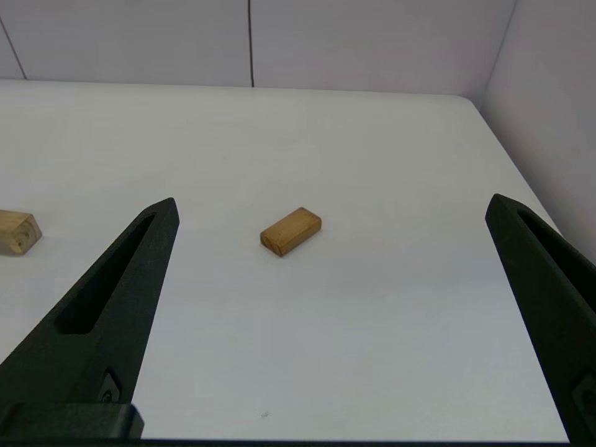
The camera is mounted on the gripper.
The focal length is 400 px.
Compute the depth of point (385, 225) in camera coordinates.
41.7 centimetres
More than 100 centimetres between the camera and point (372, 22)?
No
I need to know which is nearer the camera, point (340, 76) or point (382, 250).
Point (382, 250)
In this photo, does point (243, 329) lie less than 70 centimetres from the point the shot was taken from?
Yes
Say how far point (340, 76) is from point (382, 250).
38.8 centimetres
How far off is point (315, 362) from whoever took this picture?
29.5 centimetres
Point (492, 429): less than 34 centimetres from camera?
Yes
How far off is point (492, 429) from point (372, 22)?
56.6 centimetres
